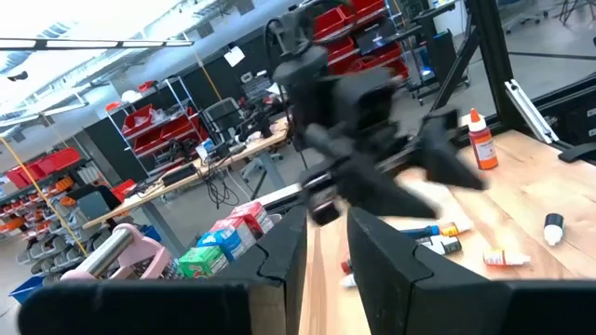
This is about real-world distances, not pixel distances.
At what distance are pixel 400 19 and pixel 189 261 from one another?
13.776 ft

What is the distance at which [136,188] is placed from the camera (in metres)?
2.565

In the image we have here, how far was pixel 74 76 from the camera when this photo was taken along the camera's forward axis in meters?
4.434

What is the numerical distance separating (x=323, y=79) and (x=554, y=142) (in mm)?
510

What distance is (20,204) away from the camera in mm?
2630

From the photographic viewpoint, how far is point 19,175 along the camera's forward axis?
252.5cm

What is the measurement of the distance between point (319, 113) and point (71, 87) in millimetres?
5497

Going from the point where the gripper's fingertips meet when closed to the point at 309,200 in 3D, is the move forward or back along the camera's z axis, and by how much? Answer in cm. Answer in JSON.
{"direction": "forward", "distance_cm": 15.5}

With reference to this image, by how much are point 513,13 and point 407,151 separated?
5266mm

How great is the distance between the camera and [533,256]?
37.2cm

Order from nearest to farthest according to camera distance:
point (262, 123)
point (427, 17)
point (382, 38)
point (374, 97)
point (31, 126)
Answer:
point (374, 97)
point (262, 123)
point (427, 17)
point (382, 38)
point (31, 126)

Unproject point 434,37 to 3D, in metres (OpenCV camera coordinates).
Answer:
(1.584, -1.572, 3.537)

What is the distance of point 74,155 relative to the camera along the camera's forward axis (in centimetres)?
265.9

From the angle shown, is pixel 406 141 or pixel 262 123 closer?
pixel 406 141

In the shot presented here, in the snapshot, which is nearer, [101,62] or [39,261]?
[39,261]

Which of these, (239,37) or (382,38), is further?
(239,37)

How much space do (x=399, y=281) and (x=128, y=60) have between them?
5440 millimetres

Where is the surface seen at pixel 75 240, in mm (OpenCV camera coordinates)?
(-1825, 569, 2425)

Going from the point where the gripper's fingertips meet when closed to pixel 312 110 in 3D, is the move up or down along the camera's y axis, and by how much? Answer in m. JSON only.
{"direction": "up", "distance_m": 0.085}

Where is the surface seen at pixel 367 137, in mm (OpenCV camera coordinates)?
(64, -32, 288)

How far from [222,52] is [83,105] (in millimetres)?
2263

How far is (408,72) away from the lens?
4029 mm

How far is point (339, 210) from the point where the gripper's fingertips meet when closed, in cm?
17.3

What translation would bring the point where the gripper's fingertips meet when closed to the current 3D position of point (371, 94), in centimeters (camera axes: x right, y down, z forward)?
(5.4, -8.8, 16.4)

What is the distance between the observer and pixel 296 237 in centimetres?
7.9

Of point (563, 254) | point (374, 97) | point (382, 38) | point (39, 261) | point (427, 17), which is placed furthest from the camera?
point (382, 38)

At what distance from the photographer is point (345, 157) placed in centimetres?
25.8
